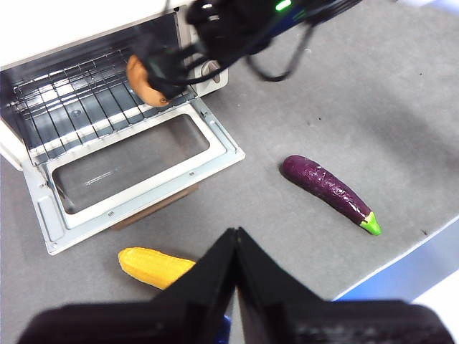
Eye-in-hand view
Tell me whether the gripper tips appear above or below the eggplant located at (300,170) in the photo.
Below.
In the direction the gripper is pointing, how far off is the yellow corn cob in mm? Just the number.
233
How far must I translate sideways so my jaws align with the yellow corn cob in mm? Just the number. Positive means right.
-95
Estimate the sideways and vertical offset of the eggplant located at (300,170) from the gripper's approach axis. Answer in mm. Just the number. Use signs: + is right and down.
(98, 100)
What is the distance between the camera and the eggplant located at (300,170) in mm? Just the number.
497
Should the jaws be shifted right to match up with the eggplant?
Yep.
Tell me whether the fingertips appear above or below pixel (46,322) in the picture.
Above.
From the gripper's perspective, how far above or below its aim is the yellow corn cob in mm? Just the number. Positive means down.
184
